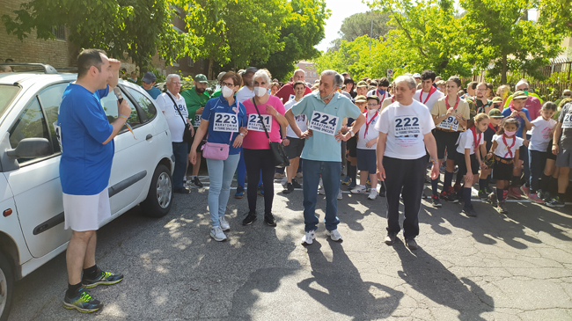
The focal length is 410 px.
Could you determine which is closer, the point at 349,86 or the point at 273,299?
the point at 273,299

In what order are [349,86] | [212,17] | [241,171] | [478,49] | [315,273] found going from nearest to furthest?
1. [315,273]
2. [241,171]
3. [349,86]
4. [212,17]
5. [478,49]

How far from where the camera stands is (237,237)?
15.8 ft

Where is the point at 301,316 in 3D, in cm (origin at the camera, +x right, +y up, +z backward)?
(12, -120, -313)

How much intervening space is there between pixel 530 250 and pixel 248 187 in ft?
11.0

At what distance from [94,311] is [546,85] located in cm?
1645

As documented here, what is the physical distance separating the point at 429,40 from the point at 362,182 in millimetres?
15061

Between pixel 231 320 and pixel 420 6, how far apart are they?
21608mm

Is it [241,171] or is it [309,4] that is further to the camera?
[309,4]

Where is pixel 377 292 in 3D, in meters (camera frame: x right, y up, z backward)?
(0.80, -1.15, -3.55)

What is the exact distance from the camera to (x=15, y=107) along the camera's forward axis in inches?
122

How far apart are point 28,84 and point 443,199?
5.92 m

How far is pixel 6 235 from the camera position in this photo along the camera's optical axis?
2801 millimetres

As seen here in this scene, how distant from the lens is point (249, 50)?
73.3ft

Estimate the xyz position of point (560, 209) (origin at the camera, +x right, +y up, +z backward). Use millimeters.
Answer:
(4330, -778, -6441)

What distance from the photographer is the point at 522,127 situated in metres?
7.57

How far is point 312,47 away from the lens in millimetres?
38531

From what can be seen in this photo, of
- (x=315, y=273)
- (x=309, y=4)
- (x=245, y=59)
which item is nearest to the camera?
(x=315, y=273)

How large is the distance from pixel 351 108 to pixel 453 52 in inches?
597

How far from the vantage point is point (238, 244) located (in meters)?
4.58

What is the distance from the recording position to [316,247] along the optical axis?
4.56m

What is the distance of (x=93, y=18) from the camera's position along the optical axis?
705 cm

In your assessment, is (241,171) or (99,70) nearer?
(99,70)
